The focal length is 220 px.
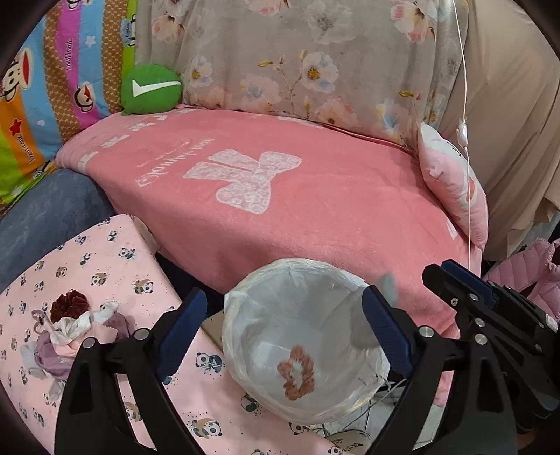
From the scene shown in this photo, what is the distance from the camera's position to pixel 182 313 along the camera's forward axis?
88 millimetres

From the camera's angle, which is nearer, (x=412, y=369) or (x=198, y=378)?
(x=412, y=369)

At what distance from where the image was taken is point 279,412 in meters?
0.173

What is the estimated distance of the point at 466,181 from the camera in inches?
17.32

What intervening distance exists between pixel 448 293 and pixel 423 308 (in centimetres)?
27.8

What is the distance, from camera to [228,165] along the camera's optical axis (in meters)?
0.482

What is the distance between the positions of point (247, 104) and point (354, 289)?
35.26 inches

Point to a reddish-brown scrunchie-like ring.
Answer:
(297, 371)

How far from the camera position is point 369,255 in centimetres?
34.6

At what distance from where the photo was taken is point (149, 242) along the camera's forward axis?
0.479 metres

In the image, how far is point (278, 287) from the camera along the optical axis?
0.359 metres

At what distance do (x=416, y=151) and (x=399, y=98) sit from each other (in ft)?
0.764

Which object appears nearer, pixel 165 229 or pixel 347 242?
pixel 347 242

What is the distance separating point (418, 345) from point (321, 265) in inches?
10.80

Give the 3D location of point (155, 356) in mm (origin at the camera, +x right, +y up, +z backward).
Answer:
(-51, -50, -63)

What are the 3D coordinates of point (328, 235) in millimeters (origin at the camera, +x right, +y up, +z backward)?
(75, -10, -365)

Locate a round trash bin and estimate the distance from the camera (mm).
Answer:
[304,336], 443 mm

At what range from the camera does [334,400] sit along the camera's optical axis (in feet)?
0.672

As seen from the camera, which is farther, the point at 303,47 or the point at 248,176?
the point at 303,47
